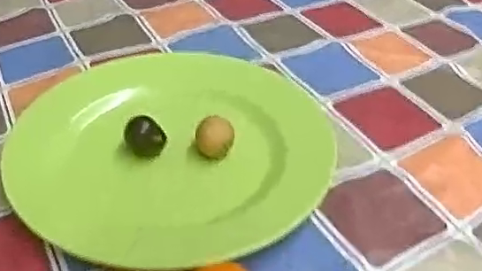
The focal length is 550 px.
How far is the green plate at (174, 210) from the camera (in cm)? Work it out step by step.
Physical size ≈ 21.4 cm
Opposite edges: (1, 166), (335, 158)
Apparent size = sqrt((335 - 1)^2 + (166 - 158)^2) = 334 px
Distance = focal length * physical size / apparent size = 550 * 21.4 / 334 = 35.2 cm
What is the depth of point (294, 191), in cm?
32.0
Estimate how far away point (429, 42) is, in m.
0.501
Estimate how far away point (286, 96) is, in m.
0.396
